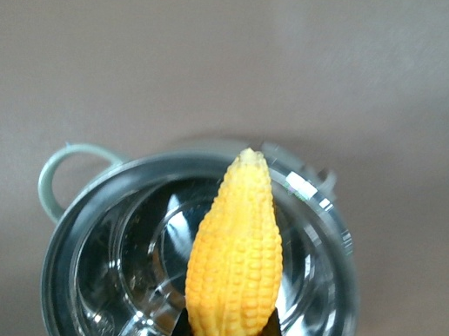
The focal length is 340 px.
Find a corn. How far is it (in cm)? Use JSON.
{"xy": [234, 273], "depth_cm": 13.2}
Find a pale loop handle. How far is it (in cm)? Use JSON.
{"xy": [54, 209], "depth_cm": 25.0}
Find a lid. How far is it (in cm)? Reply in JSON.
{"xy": [122, 242], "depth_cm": 31.8}
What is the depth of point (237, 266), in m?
0.133
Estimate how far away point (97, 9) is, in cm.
33.4
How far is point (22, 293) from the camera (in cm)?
40.3
